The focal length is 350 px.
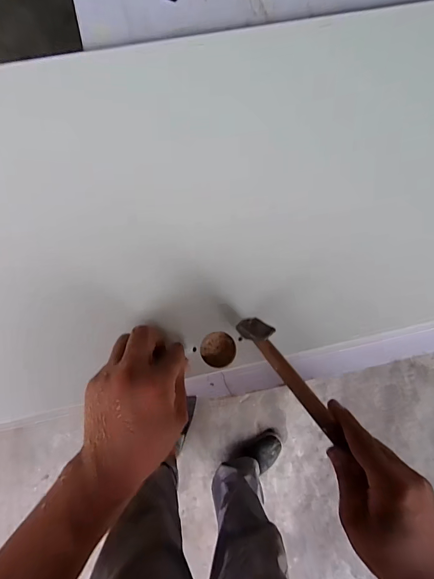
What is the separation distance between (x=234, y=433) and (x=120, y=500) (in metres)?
0.976

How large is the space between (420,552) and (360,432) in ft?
0.294

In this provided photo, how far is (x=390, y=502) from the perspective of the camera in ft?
0.894

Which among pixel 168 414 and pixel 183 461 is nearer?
pixel 168 414

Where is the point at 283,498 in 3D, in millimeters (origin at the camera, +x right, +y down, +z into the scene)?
(231, 729, 1204)

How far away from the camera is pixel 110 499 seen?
0.252m

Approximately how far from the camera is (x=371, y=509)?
279 mm

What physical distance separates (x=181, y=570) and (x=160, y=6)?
82.5 cm

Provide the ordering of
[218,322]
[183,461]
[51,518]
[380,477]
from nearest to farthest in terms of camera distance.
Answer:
[51,518], [380,477], [218,322], [183,461]

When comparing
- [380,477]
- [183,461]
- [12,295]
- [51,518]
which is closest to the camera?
[51,518]

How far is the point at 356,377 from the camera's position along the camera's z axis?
120.2cm

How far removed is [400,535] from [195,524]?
41.50 inches

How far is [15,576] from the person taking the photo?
0.752 feet

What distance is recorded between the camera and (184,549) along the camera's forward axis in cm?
108.7

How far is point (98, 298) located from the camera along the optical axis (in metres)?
0.772

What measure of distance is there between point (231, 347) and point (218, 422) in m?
0.883

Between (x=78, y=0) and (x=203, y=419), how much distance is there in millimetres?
1074

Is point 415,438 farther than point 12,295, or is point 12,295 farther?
point 415,438

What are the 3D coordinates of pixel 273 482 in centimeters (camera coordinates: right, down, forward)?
(18.8, 65.4, 116.8)

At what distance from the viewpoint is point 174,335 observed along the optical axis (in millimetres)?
351

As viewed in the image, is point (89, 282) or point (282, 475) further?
point (282, 475)

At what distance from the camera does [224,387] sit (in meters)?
0.370

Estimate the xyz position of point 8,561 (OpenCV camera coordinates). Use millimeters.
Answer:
(-145, 190, 233)
